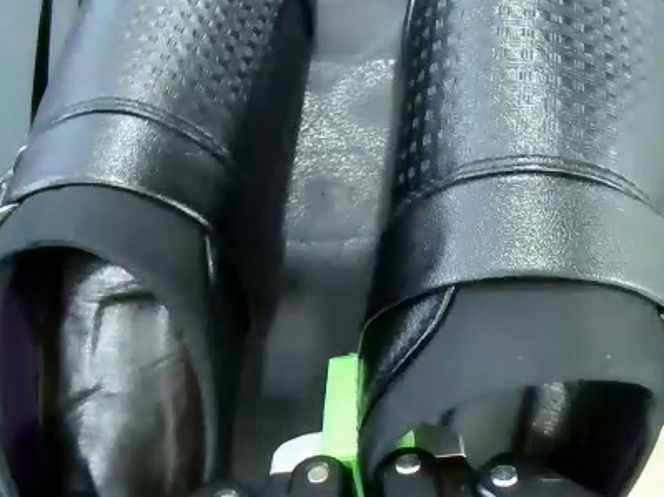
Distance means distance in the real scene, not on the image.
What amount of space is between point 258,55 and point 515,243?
0.312 feet

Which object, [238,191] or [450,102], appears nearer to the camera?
[450,102]

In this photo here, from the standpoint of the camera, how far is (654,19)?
0.124m

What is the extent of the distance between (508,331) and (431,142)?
42mm

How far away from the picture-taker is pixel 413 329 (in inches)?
4.21

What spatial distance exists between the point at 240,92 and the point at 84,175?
0.158ft

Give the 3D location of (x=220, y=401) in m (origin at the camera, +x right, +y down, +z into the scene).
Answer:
(-0.027, 0.036, 0.139)

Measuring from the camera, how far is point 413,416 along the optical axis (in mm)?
103

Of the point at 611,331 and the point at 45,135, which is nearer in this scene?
the point at 611,331

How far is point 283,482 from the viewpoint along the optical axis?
10.5 centimetres

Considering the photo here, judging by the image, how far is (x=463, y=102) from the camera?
0.115 metres

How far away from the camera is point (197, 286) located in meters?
0.135

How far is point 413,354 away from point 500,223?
28 millimetres

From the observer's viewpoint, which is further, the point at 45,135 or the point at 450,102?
the point at 45,135

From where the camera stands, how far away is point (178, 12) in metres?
0.152

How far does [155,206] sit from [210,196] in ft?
0.050

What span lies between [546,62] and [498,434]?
0.087m

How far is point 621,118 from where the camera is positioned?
11.2cm

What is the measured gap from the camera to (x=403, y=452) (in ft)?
0.346

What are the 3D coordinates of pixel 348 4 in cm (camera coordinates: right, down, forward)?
(0.6, -9.0, 21.1)

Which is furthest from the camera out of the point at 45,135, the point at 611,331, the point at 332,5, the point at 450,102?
the point at 332,5

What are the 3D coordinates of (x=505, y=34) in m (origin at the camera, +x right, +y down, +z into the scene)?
(0.035, -0.044, 0.115)

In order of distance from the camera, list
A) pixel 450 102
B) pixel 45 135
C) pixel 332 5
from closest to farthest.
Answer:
1. pixel 450 102
2. pixel 45 135
3. pixel 332 5
